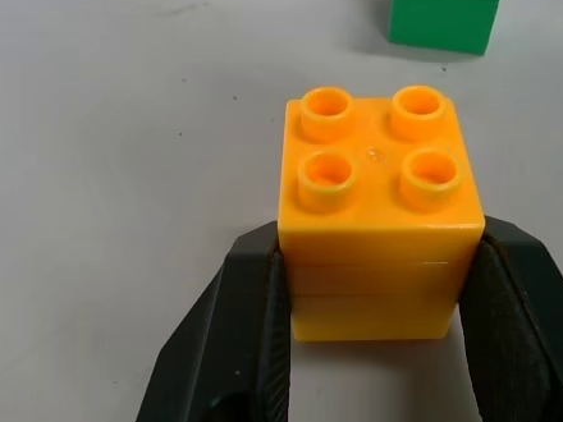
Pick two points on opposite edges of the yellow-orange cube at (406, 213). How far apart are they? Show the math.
True span ≈ 3.2 cm
Edges: (279, 215), (482, 212)
Span in pixels = √((482 - 279)² + (215 - 212)²) = 203 px
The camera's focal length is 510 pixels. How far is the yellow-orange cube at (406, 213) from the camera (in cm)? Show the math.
Depth = focal length × true span / span in pixels = 510 × 3.2 / 203 = 8.0 cm
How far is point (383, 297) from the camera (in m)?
0.093
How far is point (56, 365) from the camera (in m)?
0.100
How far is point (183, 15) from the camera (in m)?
0.177
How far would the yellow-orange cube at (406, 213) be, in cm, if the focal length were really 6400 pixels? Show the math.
Depth = focal length × true span / span in pixels = 6400 × 3.2 / 203 = 100.9 cm
